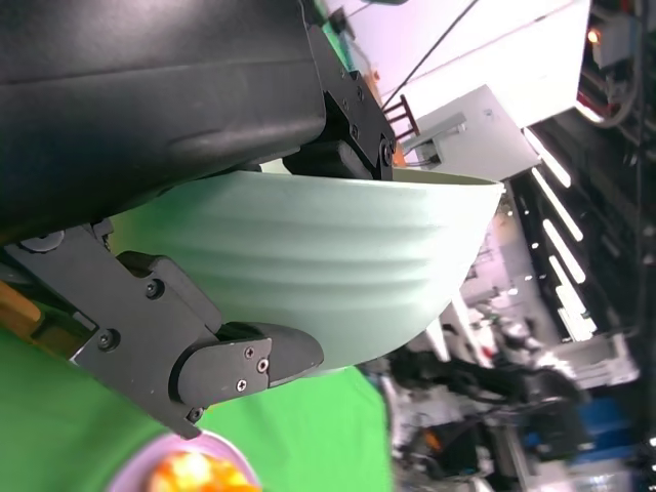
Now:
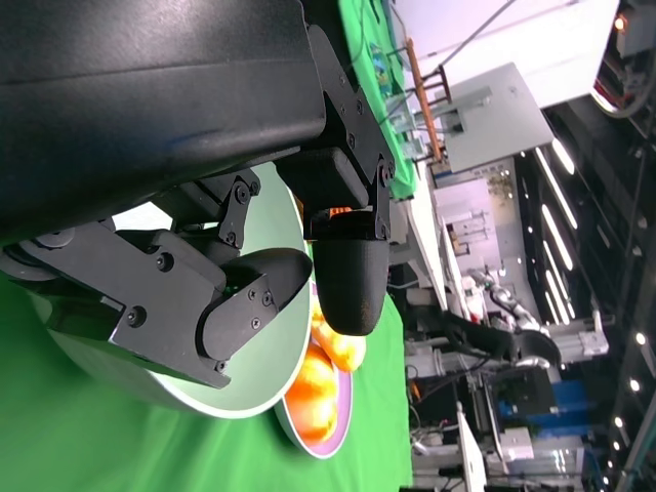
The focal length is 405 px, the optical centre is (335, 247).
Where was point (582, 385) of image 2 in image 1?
[615, 403]
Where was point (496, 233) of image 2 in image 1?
[501, 252]
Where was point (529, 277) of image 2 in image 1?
[542, 292]
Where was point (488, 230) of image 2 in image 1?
[492, 250]
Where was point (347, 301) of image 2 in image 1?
out of view
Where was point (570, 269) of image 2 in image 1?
[581, 282]
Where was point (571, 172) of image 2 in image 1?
[567, 185]
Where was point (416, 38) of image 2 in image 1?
[381, 71]
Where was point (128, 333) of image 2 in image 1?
on the gripper
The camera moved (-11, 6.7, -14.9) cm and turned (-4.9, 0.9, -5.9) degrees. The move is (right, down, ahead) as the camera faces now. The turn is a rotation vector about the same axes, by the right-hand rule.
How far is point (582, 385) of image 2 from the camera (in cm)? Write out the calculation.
Same point in image 1: (615, 403)
Lens distortion: small
Without the rotation = (615, 403) rotated by (4.9, -0.9, 5.9) degrees = (582, 389)
Shift in y = 389 - 385 = 4 px, too small to triangulate
Depth by eye: about 518.6 cm
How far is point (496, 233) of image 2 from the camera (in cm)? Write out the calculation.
Same point in image 1: (501, 252)
Lens distortion: small
Without the rotation = (501, 252) rotated by (4.9, -0.9, 5.9) degrees = (494, 234)
Shift in x = 494 - 496 = -2 px, too small to triangulate
Depth by eye: about 560.3 cm
